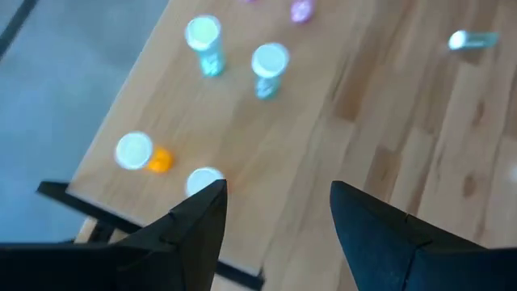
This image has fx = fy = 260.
In this wrist-cam shot, should you move up or down to point straight at the white cap at 270,59? Reply in plain English. Needs to go up.
How far should I advance the hand so its fingertips are level with the white cap at 270,59? A rough figure will do. Reply in plain English. Roughly 0.12 metres.
